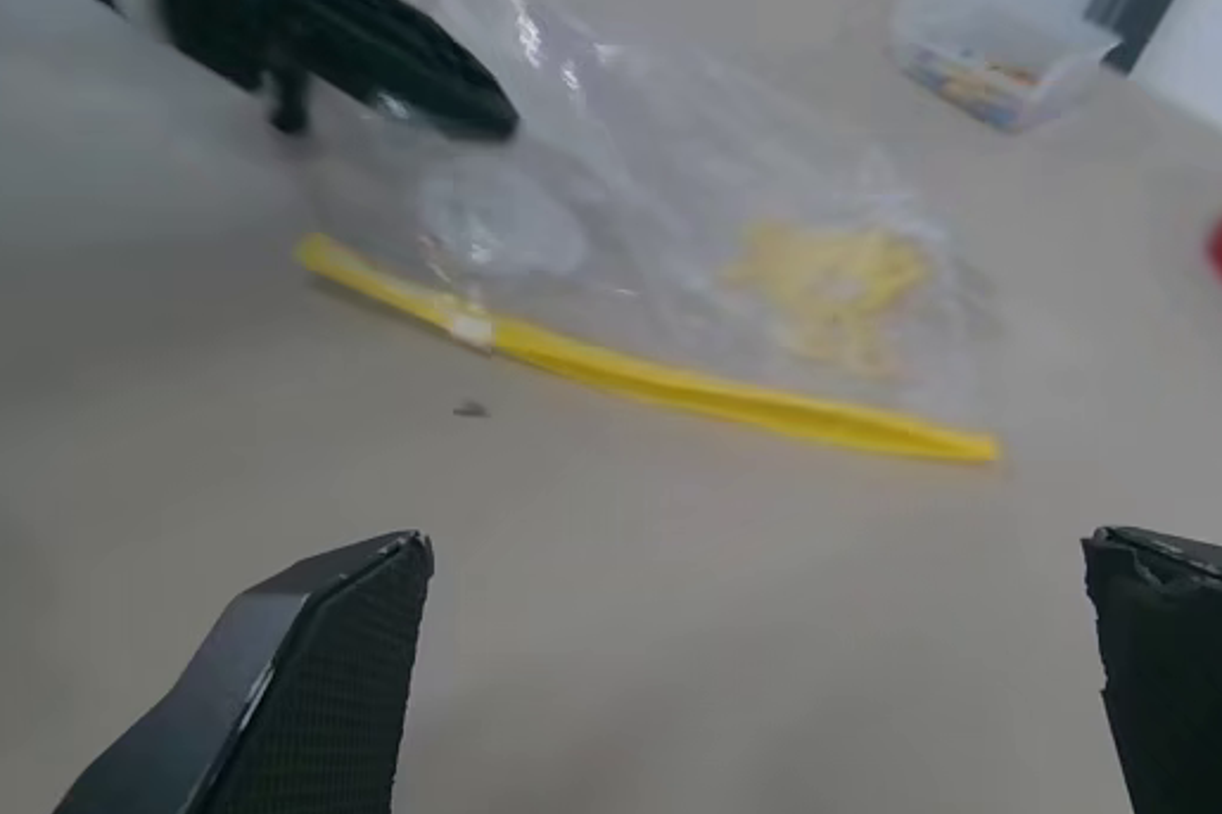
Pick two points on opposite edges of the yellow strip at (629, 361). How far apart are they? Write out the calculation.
Actual size ≈ 21.7 cm
Opposite edges: (302, 264), (964, 462)
Apparent size = sqrt((964 - 302)^2 + (462 - 264)^2) = 691 px
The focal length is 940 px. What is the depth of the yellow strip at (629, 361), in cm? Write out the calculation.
Depth = focal length * actual size / apparent size = 940 * 21.7 / 691 = 29.5 cm
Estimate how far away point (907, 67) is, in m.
0.57
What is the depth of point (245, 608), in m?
0.07
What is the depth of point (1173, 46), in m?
0.86
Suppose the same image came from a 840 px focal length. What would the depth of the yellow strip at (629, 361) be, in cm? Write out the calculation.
Depth = focal length * actual size / apparent size = 840 * 21.7 / 691 = 26.4 cm
